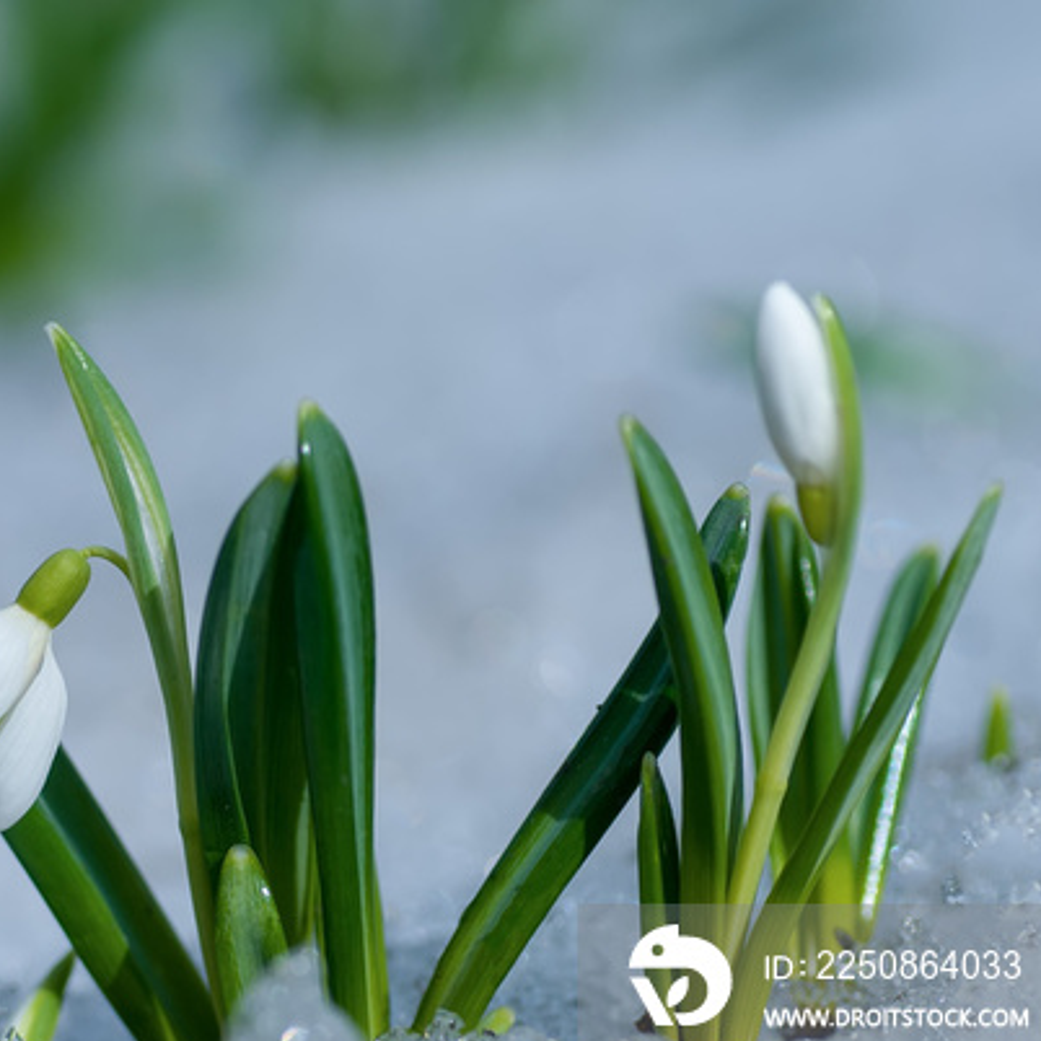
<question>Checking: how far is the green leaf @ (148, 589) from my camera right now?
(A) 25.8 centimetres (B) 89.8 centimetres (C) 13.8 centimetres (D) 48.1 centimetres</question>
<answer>A</answer>
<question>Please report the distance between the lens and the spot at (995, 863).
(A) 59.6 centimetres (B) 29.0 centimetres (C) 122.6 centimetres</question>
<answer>B</answer>
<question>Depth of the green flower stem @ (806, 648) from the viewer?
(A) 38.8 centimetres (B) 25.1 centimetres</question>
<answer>B</answer>
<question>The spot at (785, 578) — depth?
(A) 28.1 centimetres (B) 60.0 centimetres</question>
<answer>A</answer>
